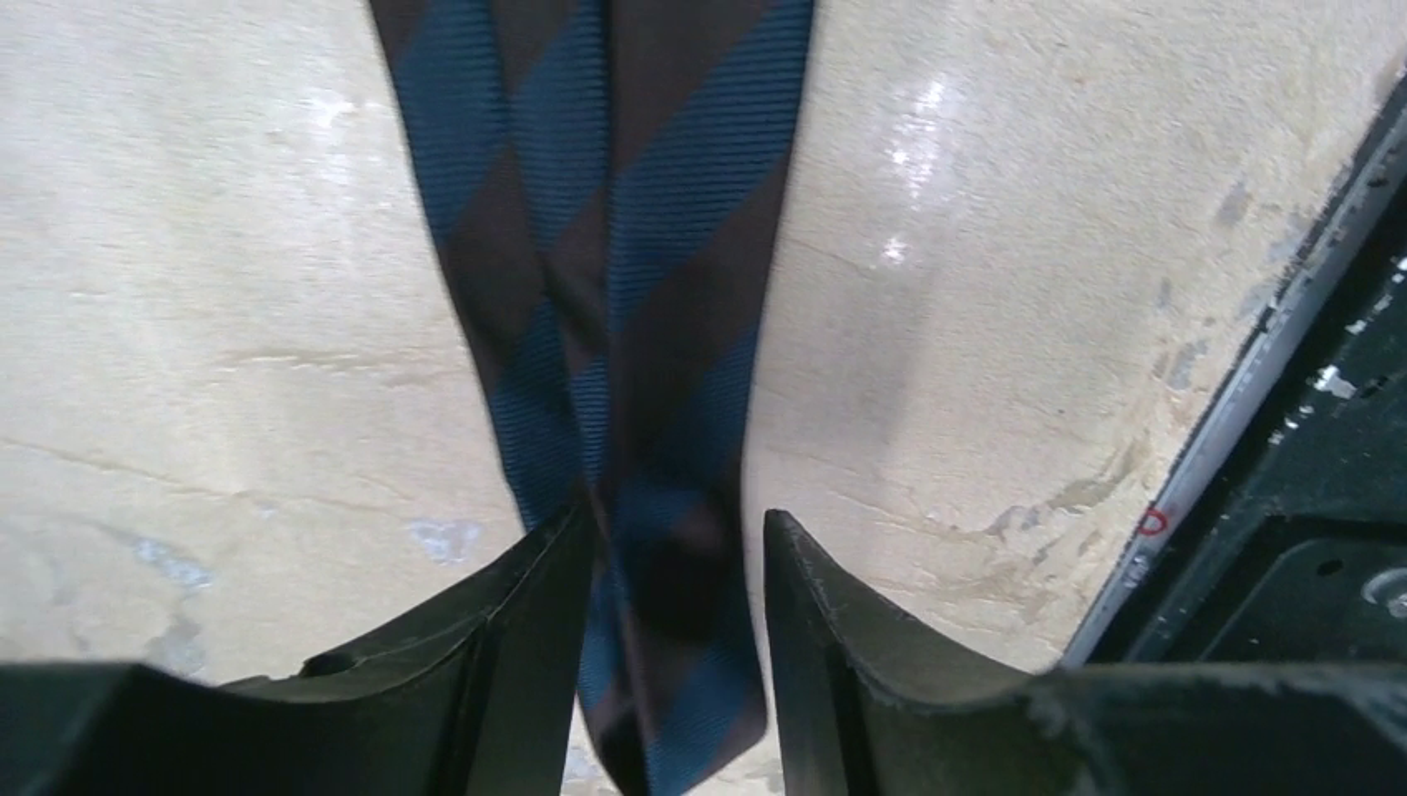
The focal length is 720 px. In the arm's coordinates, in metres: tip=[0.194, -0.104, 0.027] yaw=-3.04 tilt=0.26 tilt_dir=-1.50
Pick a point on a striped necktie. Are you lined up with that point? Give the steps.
Striped necktie: at (598, 111)
Where the gripper would land: (679, 476)
Offset right in the image ≈ -0.012 m
Offset up in the image ≈ 0.077 m
Image right, in the arm's axes = (cos(yaw), sin(yaw)) = (cos(-3.04), sin(-3.04)) = (-0.995, -0.101)
Image up, in the arm's axes = (-sin(yaw), cos(yaw)) = (0.101, -0.995)
Move = offset right · image right + offset up · image up = -0.012 · (-0.995, -0.101) + 0.077 · (0.101, -0.995) = (0.020, -0.075) m
Target = tip + move = (0.194, -0.104) + (0.020, -0.075) = (0.214, -0.179) m
Distance to move = √(0.020² + (-0.075)²) = 0.078 m
Lined up (within 0.02 m)? 0.078 ≥ 0.02, so no
